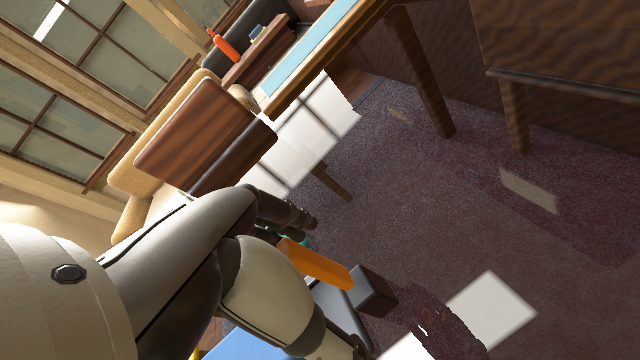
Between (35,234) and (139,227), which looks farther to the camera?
(139,227)

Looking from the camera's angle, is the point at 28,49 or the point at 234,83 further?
the point at 28,49

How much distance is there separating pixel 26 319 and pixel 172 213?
0.053 m

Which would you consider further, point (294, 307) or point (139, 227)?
point (139, 227)

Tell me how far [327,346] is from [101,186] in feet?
14.526

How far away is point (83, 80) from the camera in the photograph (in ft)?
8.777

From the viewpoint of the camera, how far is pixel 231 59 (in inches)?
82.34

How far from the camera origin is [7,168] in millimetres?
2713

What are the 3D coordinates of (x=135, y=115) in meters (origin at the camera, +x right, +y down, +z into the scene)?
(-2.263, -0.791, 2.917)

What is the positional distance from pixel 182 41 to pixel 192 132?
2603 millimetres

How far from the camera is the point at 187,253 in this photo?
0.061 metres

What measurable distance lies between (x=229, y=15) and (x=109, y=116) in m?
1.919

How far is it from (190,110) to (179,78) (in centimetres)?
262.7

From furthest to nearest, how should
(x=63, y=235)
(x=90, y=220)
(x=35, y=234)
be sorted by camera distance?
(x=90, y=220) > (x=63, y=235) > (x=35, y=234)

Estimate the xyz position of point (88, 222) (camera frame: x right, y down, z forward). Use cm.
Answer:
(-325.2, 59.7, 334.0)

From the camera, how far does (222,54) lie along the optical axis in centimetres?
214.7

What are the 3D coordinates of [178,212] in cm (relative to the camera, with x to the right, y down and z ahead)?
(-4.6, 1.1, 7.8)

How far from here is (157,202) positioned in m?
2.179

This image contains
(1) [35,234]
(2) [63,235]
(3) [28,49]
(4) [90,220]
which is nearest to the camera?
(1) [35,234]

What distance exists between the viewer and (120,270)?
51 mm

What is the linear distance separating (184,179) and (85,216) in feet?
12.499

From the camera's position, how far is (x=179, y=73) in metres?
2.881

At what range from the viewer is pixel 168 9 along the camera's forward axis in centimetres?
250.6
